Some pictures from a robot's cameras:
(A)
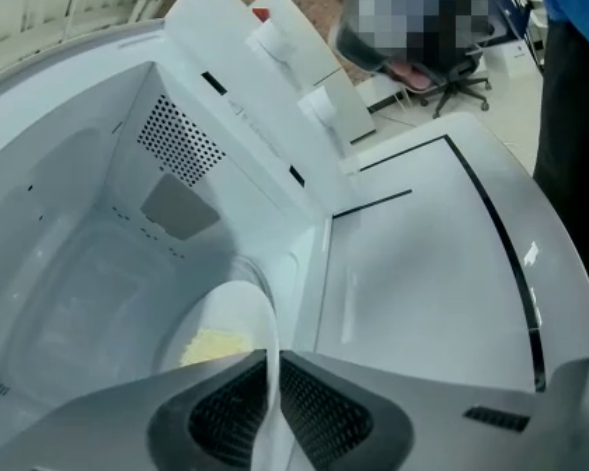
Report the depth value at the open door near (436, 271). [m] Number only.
0.14
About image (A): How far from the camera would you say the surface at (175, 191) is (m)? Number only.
0.18
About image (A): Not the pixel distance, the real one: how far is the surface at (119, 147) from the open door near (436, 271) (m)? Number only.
0.28
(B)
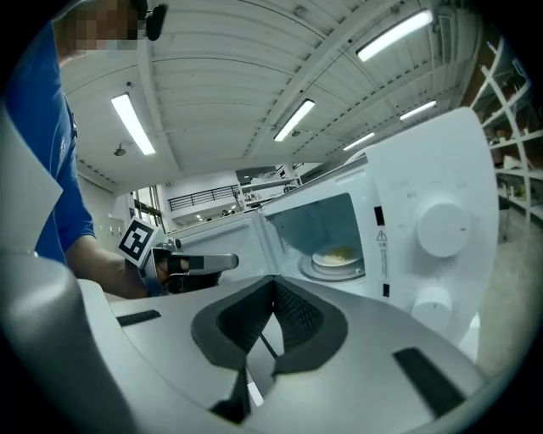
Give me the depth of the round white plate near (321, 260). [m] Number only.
0.31
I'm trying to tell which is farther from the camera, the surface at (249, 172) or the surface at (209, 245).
surface at (249, 172)
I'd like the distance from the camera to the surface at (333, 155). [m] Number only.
4.15
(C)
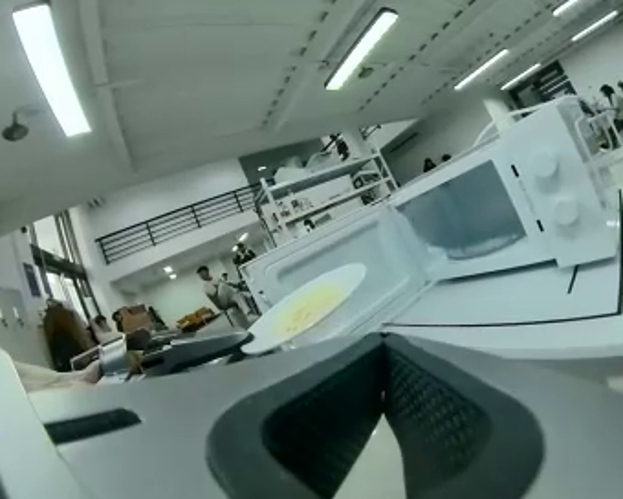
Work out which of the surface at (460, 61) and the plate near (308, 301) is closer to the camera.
plate near (308, 301)
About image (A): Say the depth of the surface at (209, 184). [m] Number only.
0.17
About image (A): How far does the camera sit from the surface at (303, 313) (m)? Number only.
0.14
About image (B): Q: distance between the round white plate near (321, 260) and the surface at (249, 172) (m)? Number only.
3.92
